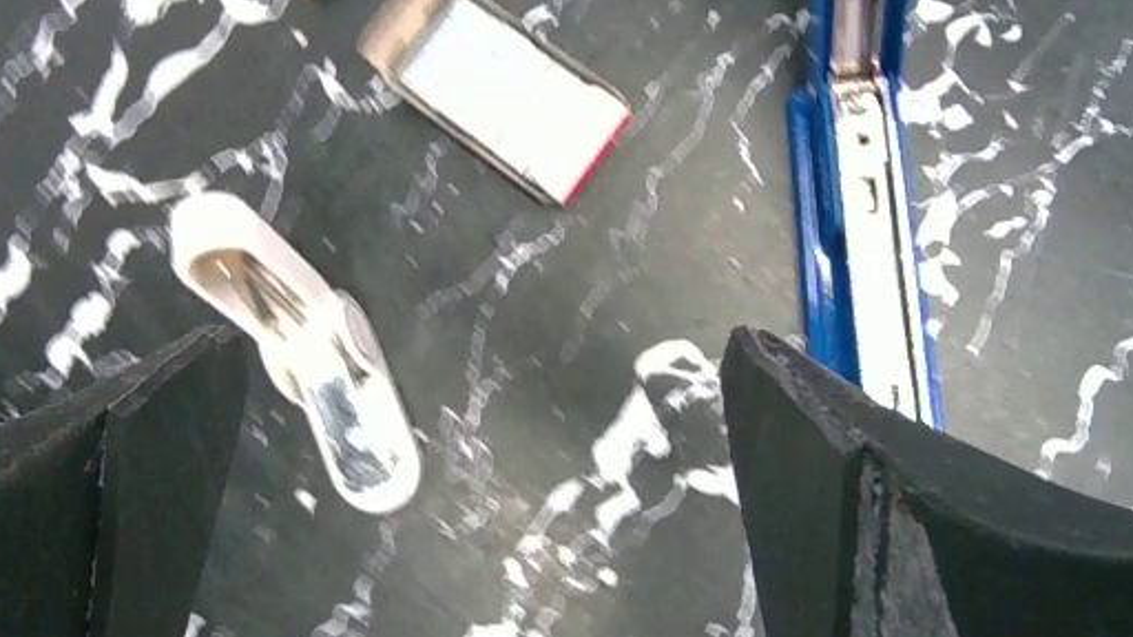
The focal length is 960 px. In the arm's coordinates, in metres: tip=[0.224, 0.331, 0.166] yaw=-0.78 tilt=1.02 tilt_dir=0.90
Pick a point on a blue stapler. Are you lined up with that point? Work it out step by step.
Blue stapler: pixel (861, 270)
Spot straight below the gripper: (579, 362)
Error right in the image ≈ 0.080 m
Error up in the image ≈ 0.024 m
Image right, in the arm's axes = (cos(yaw), sin(yaw)) = (cos(-0.78), sin(-0.78)) = (0.711, -0.703)
Image up, in the arm's axes = (-sin(yaw), cos(yaw)) = (0.703, 0.711)
Move = error right × image right + error up × image up = 0.080 × (0.711, -0.703) + 0.024 × (0.703, 0.711) = (0.074, -0.039) m
New position = tip + move = (0.224, 0.331) + (0.074, -0.039) = (0.298, 0.292) m
Distance to move = √(0.074² + (-0.039)²) = 0.084 m
Lined up (within 0.02 m)? 0.084 ≥ 0.02, so no
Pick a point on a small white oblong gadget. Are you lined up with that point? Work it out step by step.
Small white oblong gadget: pixel (242, 270)
Spot straight below the gripper: (579, 362)
Error right in the image ≈ -0.085 m
Error up in the image ≈ 0.024 m
Image right, in the arm's axes = (cos(yaw), sin(yaw)) = (cos(-0.78), sin(-0.78)) = (0.711, -0.703)
Image up, in the arm's axes = (-sin(yaw), cos(yaw)) = (0.703, 0.711)
Move = error right × image right + error up × image up = -0.085 × (0.711, -0.703) + 0.024 × (0.703, 0.711) = (-0.044, 0.077) m
New position = tip + move = (0.224, 0.331) + (-0.044, 0.077) = (0.180, 0.408) m
Distance to move = √((-0.044)² + 0.077²) = 0.089 m
Lined up (within 0.02 m)? 0.089 ≥ 0.02, so no
